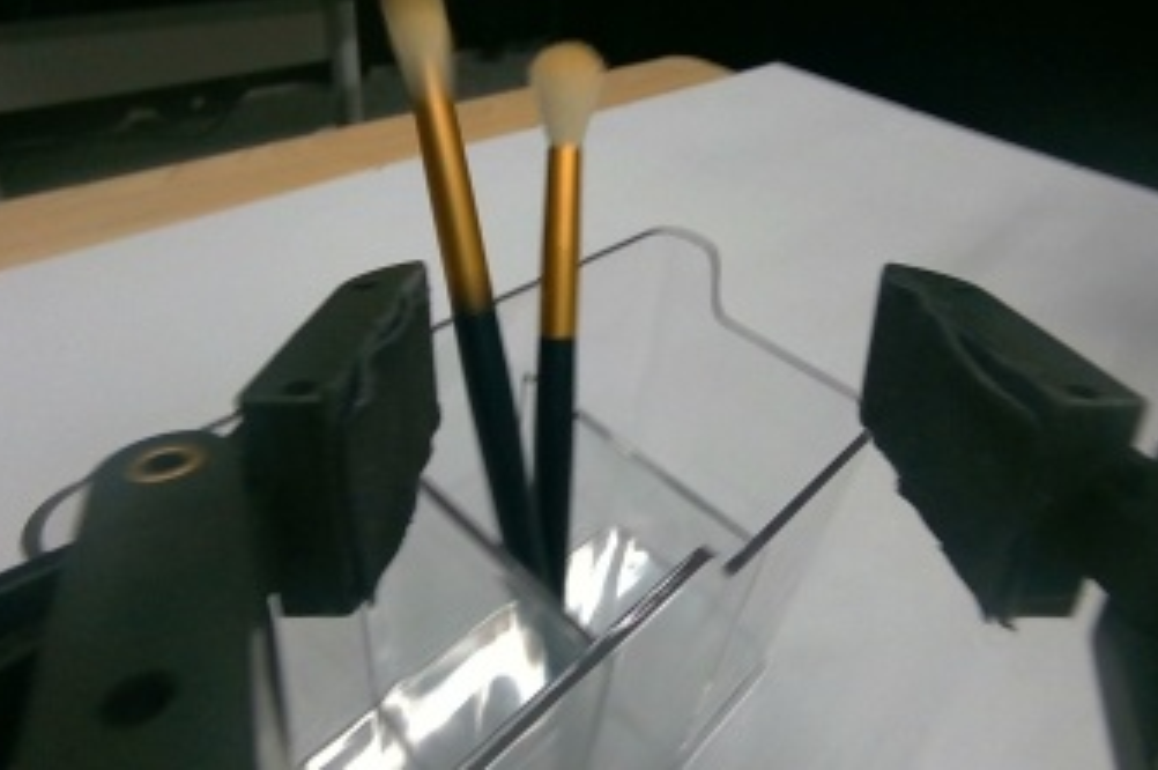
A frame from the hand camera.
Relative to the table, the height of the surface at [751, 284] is 0 centimeters.
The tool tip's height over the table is 11 centimeters.
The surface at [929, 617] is 0 centimeters above the table.
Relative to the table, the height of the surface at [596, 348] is 8 centimeters.
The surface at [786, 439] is 7 centimeters above the table.
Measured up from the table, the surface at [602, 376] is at 7 centimeters.
